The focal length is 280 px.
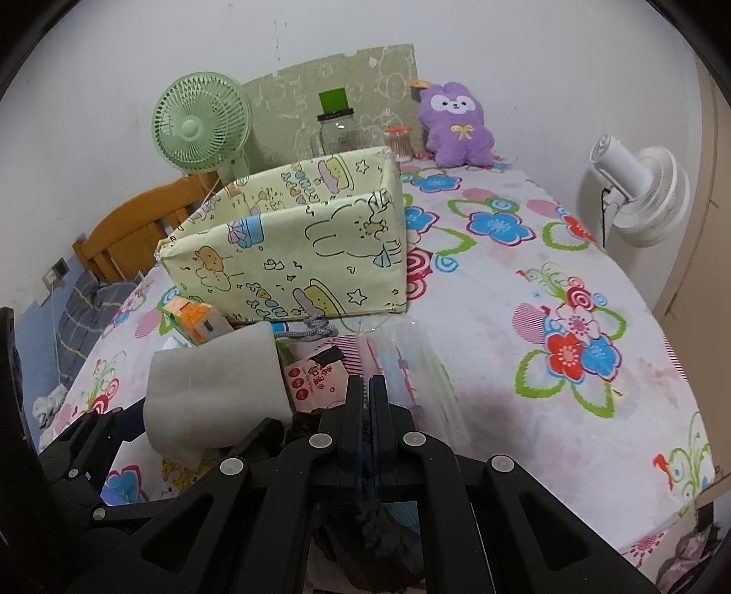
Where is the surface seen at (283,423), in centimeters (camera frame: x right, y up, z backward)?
(-4.1, -5.6, -13.2)

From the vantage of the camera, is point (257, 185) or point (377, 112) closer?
point (257, 185)

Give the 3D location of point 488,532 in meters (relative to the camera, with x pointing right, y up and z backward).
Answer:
(0.034, -0.059, -0.053)

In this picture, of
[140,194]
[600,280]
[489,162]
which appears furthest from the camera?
[140,194]

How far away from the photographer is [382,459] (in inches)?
2.86

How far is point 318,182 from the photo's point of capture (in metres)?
0.283

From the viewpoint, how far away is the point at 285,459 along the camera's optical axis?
0.069 meters

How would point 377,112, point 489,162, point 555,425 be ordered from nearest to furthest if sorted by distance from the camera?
point 555,425 → point 489,162 → point 377,112

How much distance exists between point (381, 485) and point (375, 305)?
5.95 inches

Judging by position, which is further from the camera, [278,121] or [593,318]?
[278,121]

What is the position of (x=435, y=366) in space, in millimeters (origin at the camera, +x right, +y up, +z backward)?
(47, -35, -178)

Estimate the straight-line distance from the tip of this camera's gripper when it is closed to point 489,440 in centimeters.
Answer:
7.7

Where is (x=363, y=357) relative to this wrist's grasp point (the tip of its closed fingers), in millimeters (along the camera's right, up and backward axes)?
(-1, 5, -64)

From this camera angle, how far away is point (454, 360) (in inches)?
6.97

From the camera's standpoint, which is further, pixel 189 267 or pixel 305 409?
pixel 189 267

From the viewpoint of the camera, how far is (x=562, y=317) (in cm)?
17.9

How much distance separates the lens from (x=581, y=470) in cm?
10.2

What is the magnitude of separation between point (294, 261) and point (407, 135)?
0.474 metres

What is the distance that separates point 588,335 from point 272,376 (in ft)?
0.718

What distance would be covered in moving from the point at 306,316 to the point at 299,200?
15.2cm

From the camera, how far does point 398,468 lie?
0.072 m

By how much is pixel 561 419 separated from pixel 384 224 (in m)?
0.160

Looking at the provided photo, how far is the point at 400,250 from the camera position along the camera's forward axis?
0.180 metres

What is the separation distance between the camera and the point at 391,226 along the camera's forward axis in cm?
16.4

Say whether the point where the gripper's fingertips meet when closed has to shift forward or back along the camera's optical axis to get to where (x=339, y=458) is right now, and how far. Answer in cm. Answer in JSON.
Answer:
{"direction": "back", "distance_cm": 5.5}

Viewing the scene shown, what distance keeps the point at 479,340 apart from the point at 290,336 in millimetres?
145

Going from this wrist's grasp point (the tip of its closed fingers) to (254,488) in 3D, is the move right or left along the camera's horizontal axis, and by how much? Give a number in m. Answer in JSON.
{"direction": "left", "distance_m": 0.031}
